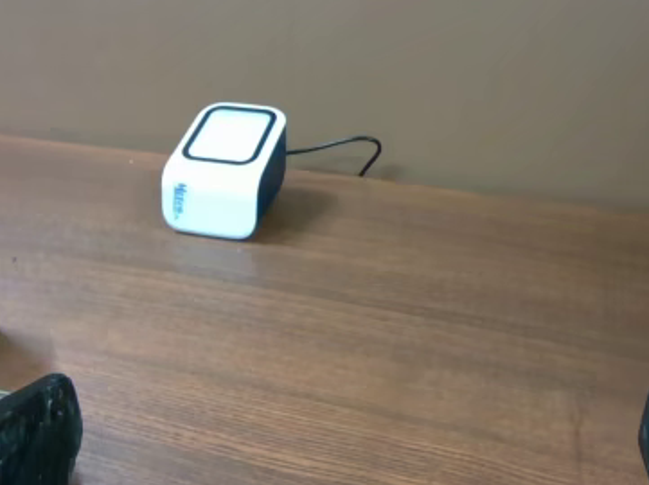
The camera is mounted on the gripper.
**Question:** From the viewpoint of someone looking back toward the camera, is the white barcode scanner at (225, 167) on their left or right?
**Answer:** right

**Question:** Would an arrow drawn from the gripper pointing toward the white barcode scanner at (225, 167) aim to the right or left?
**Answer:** left

